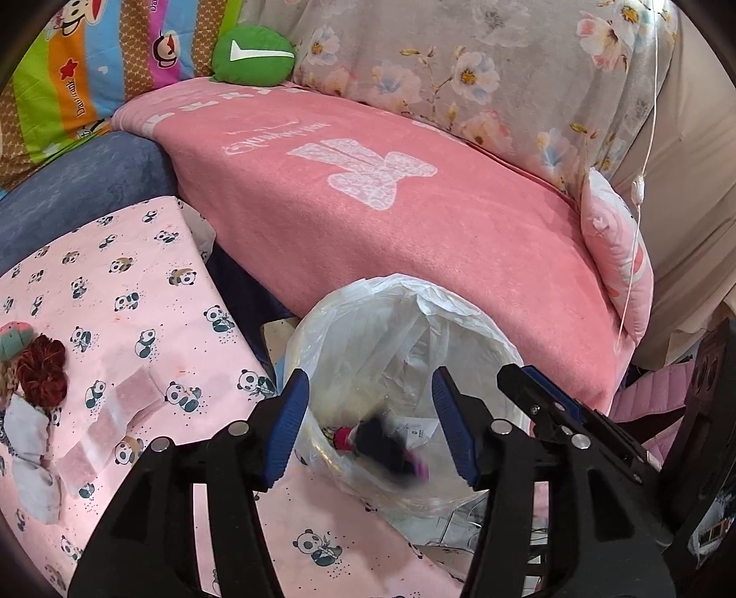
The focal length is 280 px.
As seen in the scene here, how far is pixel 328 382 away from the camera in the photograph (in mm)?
404

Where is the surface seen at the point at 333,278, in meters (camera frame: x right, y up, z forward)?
(-0.053, 0.031, 0.420)

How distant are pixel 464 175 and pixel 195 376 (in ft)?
2.062

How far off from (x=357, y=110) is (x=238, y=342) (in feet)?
2.702

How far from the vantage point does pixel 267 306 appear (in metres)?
0.587

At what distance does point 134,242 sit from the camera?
282 mm

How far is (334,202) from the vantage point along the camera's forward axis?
0.375 m

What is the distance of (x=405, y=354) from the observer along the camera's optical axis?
40.2cm

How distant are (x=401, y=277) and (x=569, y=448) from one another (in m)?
0.282

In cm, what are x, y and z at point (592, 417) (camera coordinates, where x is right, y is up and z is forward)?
(14.6, -7.7, 13.0)

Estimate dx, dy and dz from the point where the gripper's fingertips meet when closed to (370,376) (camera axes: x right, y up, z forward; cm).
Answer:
(0.2, -9.3, 32.6)

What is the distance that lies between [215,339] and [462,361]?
0.296 meters

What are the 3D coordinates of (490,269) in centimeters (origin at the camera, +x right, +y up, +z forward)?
(17.2, 4.2, 37.4)

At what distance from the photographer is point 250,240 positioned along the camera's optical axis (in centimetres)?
48.0

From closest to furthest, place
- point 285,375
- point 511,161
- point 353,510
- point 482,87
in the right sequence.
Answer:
point 353,510 → point 285,375 → point 482,87 → point 511,161

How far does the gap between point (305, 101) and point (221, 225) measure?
526 millimetres

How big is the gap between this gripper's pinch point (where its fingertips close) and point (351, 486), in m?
0.119

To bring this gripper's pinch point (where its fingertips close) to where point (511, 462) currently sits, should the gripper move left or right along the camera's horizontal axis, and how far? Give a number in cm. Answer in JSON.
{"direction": "right", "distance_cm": 3.9}

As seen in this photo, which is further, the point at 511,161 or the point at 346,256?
the point at 511,161

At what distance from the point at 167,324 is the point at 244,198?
0.274m

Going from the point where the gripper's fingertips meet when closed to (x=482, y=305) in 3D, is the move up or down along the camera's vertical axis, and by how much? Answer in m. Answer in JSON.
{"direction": "up", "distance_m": 0.027}

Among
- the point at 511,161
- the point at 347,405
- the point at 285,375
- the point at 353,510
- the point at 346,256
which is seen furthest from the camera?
the point at 511,161

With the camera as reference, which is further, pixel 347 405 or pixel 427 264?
pixel 347 405

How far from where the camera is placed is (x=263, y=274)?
0.505 m

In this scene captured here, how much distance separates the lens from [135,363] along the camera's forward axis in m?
0.196

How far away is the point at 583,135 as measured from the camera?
569 mm
